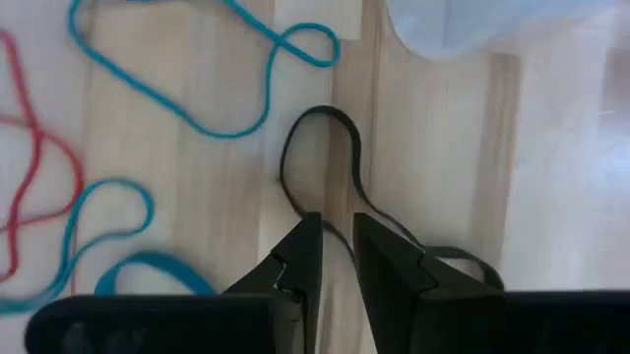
Question: what's the side-to-side gap from the fingers to the strap at pixel (x=447, y=252)
Answer: 0.061 m right

Question: vertical offset of the strap at pixel (x=447, y=252) from the tool axis in the tool frame?
Answer: 0.043 m down

